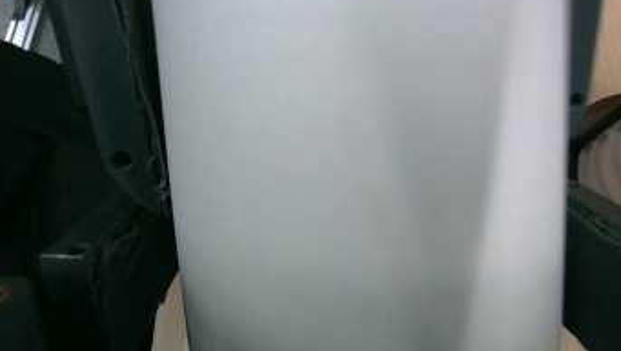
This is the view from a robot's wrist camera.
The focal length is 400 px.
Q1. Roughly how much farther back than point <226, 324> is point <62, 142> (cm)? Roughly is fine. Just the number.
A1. 18

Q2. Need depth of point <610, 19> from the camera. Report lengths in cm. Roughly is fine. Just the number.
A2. 26

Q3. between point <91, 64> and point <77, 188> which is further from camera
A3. point <77, 188>

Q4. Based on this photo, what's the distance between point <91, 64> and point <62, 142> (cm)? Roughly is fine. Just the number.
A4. 22

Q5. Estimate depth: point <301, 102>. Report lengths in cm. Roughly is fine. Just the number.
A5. 5

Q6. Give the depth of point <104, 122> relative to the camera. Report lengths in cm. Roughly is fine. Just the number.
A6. 6

